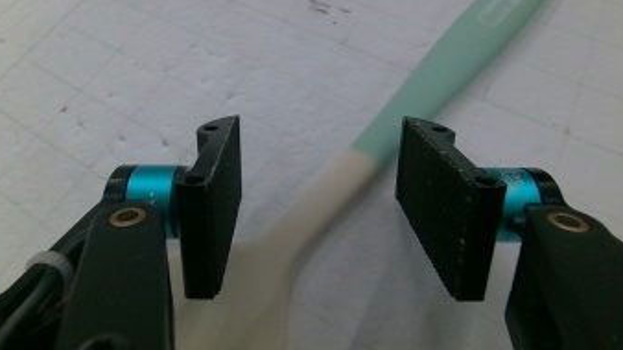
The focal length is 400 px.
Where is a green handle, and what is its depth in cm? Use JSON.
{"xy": [476, 39], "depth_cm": 12.5}
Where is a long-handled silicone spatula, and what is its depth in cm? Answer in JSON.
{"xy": [236, 321], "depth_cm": 9.8}
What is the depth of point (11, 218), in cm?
11.5
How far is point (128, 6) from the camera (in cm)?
15.4
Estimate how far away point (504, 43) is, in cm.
12.7
